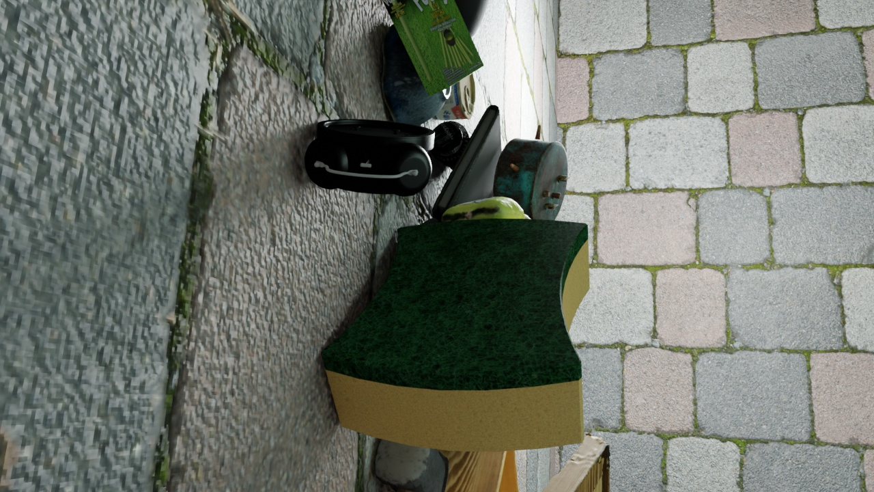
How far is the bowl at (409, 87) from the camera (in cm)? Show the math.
Edges: (384, 38), (443, 105)
Real span: about 9.3 cm
Apparent span = sqrt((443 - 384)^2 + (105 - 38)^2) = 89 px
Focal length: about 630 px
Depth = focal length * real span / apparent span = 630 * 9.3 / 89 = 65.8 cm
